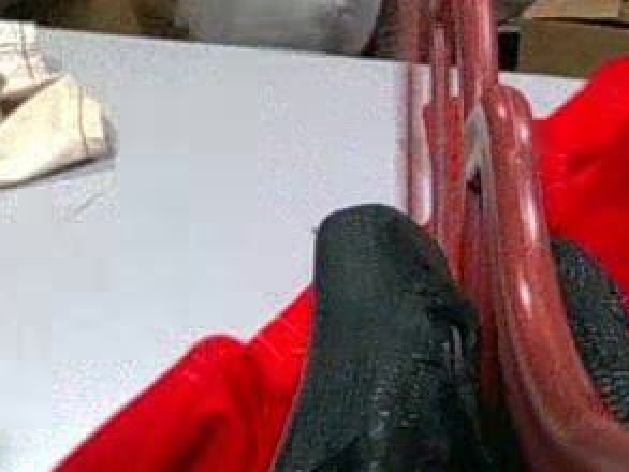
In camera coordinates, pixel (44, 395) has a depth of 0.367 m.
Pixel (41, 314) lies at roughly 0.416 m from the camera.
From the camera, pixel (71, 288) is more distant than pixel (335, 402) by 0.364 m.
